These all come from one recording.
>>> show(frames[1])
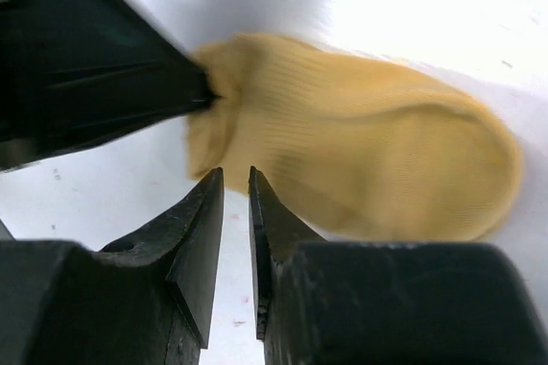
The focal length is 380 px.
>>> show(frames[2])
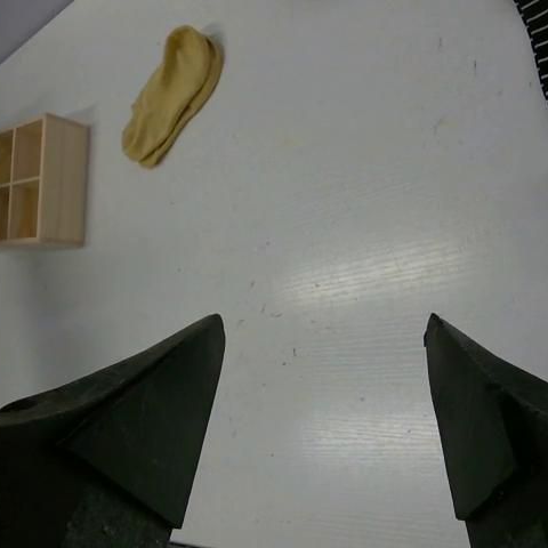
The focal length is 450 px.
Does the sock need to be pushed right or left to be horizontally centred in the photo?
Right.

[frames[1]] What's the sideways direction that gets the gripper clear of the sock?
Left.

